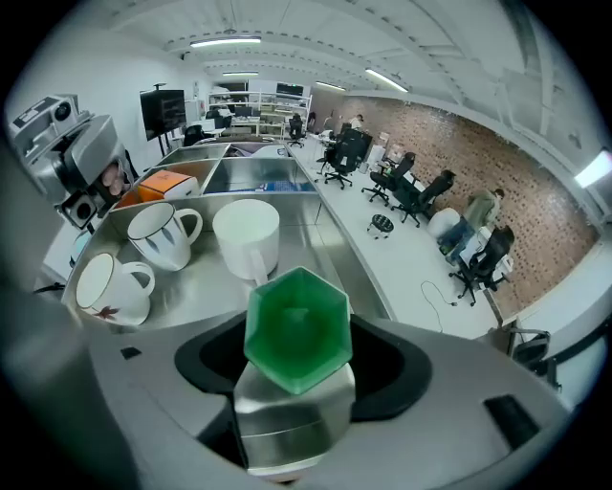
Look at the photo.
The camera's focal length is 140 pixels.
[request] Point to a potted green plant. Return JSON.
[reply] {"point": null}
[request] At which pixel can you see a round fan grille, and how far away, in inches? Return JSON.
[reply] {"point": null, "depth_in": null}
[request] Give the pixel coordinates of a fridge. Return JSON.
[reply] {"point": null}
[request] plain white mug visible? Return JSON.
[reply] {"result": true}
